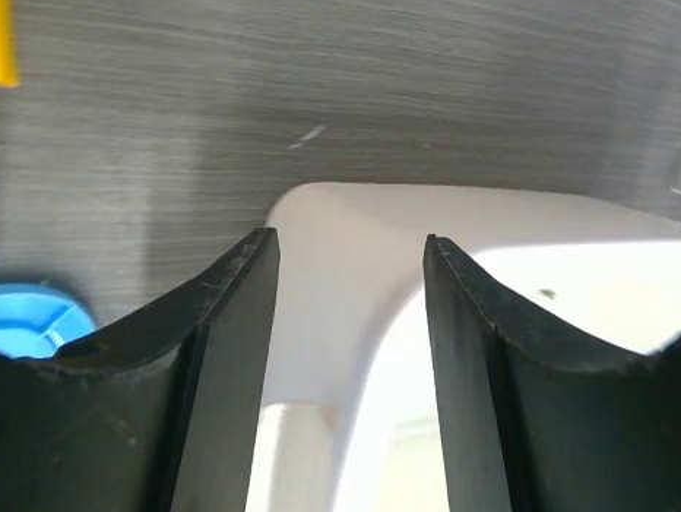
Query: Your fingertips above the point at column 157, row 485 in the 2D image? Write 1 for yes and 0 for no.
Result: 1
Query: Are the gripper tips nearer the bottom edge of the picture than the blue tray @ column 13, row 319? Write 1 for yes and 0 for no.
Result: 0
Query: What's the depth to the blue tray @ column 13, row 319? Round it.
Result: approx. 11 in
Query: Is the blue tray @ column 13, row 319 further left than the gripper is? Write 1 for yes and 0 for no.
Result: 1
